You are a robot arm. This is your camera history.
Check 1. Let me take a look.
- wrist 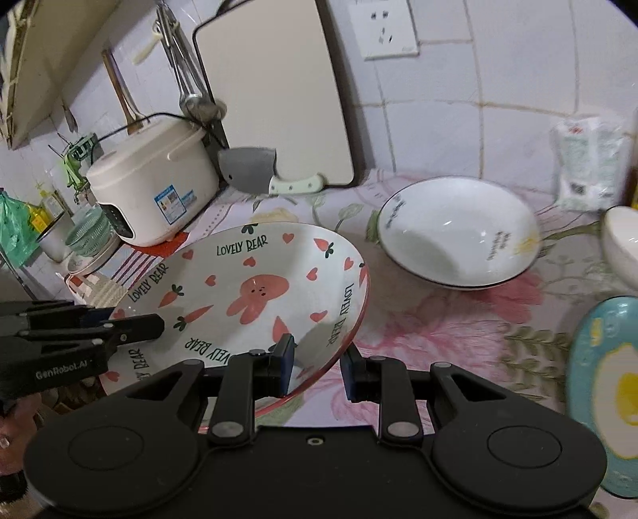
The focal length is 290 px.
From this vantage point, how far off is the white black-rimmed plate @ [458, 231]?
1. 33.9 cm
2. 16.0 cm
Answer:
1
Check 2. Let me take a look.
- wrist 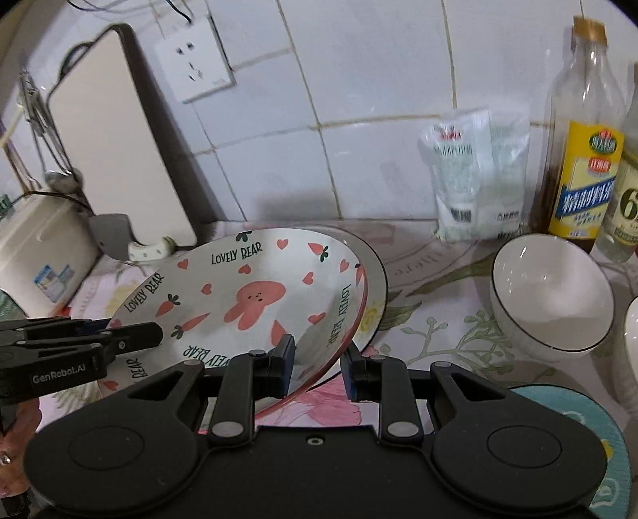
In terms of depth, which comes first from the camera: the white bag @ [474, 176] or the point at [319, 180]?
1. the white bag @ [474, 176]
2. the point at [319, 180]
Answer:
1
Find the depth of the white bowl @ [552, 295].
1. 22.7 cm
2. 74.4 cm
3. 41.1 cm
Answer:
1
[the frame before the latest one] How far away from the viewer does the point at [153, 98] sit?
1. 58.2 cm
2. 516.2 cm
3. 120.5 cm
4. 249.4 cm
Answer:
1
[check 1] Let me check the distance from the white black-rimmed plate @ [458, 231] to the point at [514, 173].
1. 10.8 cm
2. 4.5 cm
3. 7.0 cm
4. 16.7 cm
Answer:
4
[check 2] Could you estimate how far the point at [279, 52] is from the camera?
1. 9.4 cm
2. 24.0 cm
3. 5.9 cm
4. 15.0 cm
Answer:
2
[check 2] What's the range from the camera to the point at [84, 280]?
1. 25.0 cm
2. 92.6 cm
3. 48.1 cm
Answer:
3
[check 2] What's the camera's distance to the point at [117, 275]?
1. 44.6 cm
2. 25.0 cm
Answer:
1
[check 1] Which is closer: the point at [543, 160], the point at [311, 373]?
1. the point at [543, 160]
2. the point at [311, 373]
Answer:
2
